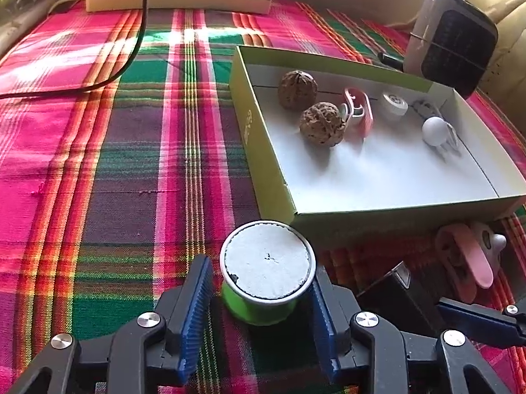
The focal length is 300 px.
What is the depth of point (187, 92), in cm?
20.6
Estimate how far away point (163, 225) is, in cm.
13.8
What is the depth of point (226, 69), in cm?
23.7
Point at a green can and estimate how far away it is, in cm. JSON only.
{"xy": [267, 278], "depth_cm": 9.8}
